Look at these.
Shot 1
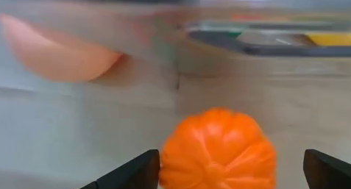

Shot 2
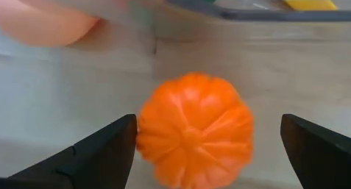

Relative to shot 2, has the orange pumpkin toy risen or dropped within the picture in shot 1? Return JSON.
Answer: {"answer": "dropped"}
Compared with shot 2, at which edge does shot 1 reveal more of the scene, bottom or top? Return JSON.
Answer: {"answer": "top"}
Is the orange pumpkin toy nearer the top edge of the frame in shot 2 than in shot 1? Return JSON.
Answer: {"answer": "yes"}
